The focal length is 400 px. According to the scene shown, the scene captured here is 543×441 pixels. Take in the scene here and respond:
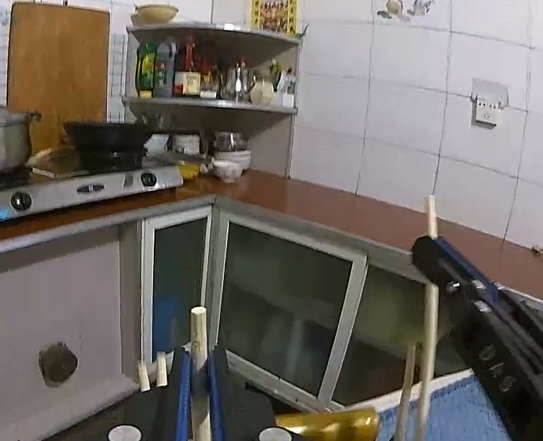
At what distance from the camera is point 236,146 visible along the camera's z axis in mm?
1819

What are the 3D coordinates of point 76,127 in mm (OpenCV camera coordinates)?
(-594, -306, 1127)

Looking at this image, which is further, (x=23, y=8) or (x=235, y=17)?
(x=235, y=17)

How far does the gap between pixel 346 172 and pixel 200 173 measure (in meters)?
0.62

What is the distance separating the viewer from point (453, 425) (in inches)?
16.69

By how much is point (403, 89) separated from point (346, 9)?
16.89 inches

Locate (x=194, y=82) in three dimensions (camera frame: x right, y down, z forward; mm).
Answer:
(-299, -574, 1570)

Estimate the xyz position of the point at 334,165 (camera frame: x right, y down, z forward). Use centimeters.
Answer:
(27.6, -24.1, 172.1)

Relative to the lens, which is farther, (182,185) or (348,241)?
(182,185)

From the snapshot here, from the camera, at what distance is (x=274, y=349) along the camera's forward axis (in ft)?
4.46

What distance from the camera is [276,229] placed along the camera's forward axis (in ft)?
4.04

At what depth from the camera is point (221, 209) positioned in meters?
1.34

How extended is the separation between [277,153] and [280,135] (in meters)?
0.09

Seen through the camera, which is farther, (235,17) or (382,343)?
(235,17)

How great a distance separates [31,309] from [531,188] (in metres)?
1.70

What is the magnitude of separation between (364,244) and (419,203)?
1.947 ft

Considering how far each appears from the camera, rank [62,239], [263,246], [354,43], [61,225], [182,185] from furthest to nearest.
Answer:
[354,43] > [182,185] > [263,246] > [62,239] > [61,225]

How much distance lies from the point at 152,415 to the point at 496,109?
5.208 feet

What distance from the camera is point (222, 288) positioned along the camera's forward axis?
1409mm

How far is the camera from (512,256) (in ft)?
3.82

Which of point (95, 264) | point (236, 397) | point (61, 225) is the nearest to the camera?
point (236, 397)

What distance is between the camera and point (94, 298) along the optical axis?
1.09m

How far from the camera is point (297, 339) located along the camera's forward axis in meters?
1.29
